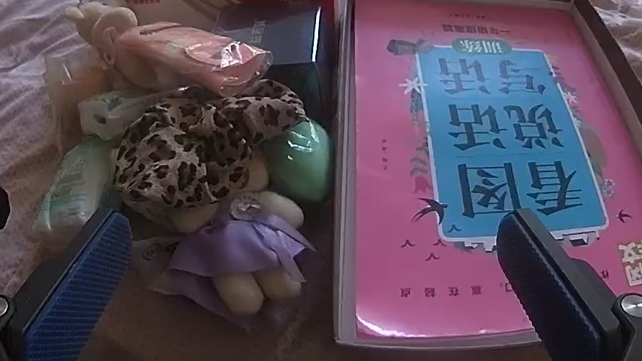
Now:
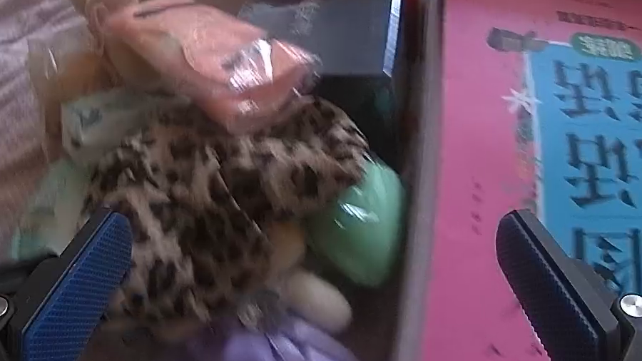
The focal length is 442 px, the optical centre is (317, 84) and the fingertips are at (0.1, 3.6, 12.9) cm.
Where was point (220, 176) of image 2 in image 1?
[220, 112]
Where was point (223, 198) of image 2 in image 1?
[223, 123]
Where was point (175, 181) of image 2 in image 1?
[187, 126]
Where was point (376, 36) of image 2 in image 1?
[306, 40]
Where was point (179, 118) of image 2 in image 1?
[182, 95]
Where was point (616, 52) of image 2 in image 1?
[489, 49]
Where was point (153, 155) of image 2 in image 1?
[170, 112]
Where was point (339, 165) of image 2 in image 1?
[289, 107]
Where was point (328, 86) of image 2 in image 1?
[276, 72]
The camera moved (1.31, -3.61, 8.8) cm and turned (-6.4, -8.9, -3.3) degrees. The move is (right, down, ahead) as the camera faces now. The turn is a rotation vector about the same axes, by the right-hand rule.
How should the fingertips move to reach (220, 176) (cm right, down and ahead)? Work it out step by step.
In image 1: (220, 112)
Lens distortion: small
Without the rotation = (220, 112) rotated by (6.4, 8.9, 3.3) degrees = (290, 59)
Parallax in y = 59 - 176 = -117 px
Pixels from centre = 59 - 84 = -25 px
Depth = (focal length * move down - pixels from centre * move ahead) / parallax = (442 * (-3.61) - (-25) * 8.8) / (-117) = (-1595.62 - (-220)) / (-117) = -1375.62 / (-117) = 11.8 cm
Right of the camera = (x - centre x) * depth / focal length = (220 - 317) * 11.8 / 442 = -2.6 cm
Down from the camera = (y - centre y) * depth / focal length = (176 - 84) * 11.8 / 442 = 2.5 cm
Offset = (right, down, depth) - fingertips = (-2.6, 2.5, 11.8) - (0.1, 3.6, 12.9) = (-2.7, -1.1, -1.1) cm
Between the fingers? maybe
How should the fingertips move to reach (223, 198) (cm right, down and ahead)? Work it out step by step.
In image 1: (223, 123)
Lens distortion: small
Without the rotation = (223, 123) rotated by (6.4, 8.9, 3.3) degrees = (293, 70)
Parallax in y = 70 - 198 = -128 px
Pixels from centre = 70 - 84 = -14 px
Depth = (focal length * move down - pixels from centre * move ahead) / parallax = (442 * (-3.61) - (-14) * 8.8) / (-128) = (-1595.62 - (-123.2)) / (-128) = -1472.42 / (-128) = 11.5 cm
Right of the camera ≈ -2.6 cm
Down from the camera ≈ 3.1 cm
Offset = (right, down, depth) - fingertips = (-2.6, 3.1, 11.5) - (0.1, 3.6, 12.9) = (-2.7, -0.5, -1.4) cm
Between the fingers? maybe
